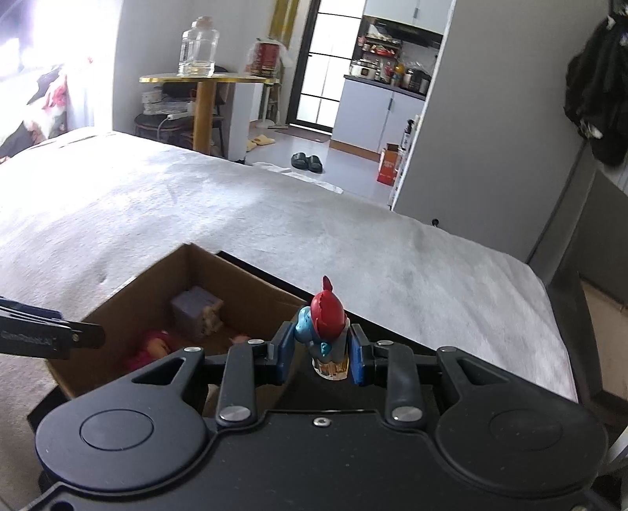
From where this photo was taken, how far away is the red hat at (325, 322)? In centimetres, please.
approximately 12.0 centimetres
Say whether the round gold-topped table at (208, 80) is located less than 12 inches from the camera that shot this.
no
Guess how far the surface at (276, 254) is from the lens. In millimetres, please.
approximately 479 millimetres
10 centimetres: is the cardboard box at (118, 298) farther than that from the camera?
yes
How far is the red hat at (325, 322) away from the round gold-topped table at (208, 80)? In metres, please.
approximately 0.918 metres
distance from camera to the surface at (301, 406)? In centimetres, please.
approximately 26.9 centimetres
